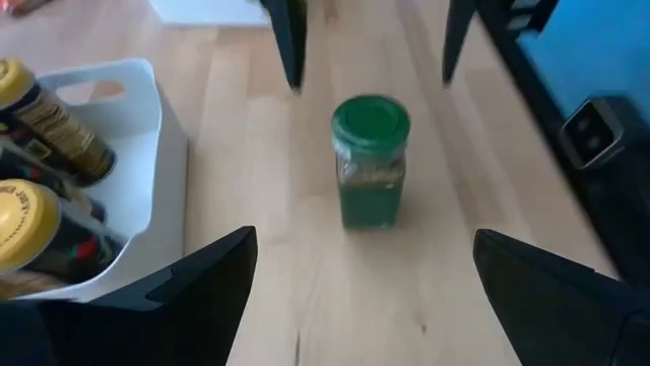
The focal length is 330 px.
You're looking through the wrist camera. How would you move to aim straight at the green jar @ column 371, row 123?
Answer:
1.4 cm to the right, then 2.6 cm up.
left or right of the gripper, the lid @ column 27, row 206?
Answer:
Left.
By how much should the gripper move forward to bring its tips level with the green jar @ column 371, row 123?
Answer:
Around 8.8 cm.
